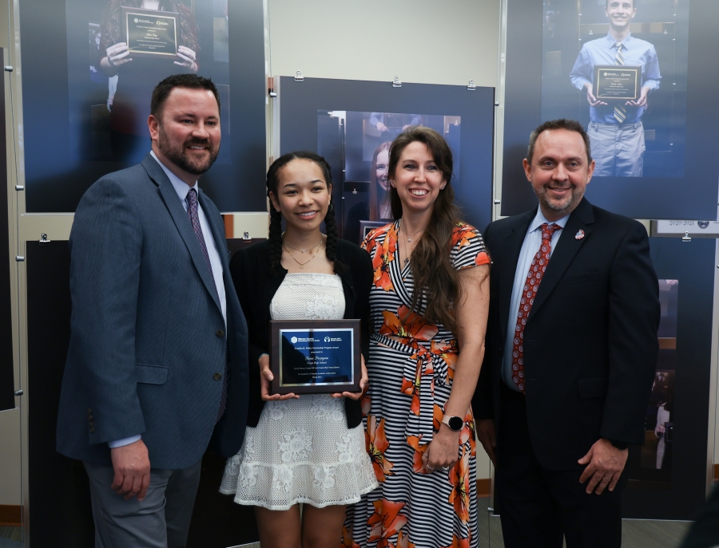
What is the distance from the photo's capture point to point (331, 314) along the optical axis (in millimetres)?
2193

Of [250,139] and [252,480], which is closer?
[252,480]

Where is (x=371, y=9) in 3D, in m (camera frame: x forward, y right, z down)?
(3.92, 0.08, -1.67)

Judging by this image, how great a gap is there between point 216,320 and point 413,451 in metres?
0.89

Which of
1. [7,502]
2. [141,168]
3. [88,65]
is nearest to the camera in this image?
[141,168]

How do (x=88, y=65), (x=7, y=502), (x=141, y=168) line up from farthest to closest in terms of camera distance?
1. (x=7, y=502)
2. (x=88, y=65)
3. (x=141, y=168)

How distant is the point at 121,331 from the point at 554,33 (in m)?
2.30

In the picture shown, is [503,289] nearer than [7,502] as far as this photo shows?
Yes

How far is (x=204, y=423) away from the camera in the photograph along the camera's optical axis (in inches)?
78.8

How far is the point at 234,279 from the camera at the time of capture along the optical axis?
89.3 inches

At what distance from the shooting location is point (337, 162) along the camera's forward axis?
2840 mm

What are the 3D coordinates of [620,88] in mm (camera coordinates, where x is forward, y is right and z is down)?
(2887, 1213, -862)

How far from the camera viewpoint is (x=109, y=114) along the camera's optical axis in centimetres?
246

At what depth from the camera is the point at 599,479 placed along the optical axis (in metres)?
2.27

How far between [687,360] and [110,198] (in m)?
2.81

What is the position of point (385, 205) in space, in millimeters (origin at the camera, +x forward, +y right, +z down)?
(2891, 121, -320)

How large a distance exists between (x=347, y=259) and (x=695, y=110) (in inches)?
73.7

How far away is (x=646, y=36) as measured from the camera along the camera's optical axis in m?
2.89

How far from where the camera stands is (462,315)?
229cm

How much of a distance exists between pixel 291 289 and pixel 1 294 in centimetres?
131

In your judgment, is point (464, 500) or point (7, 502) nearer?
point (464, 500)

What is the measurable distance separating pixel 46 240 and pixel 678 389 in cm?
302

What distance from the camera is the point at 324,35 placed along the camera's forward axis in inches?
153
